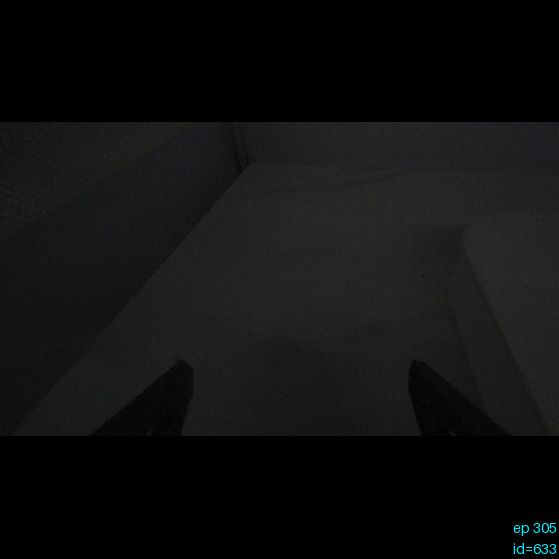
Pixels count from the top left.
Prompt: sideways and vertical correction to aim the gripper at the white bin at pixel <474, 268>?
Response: right: 11.3cm / up: 1.5cm

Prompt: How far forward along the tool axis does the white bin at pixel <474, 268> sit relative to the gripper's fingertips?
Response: 5.8cm

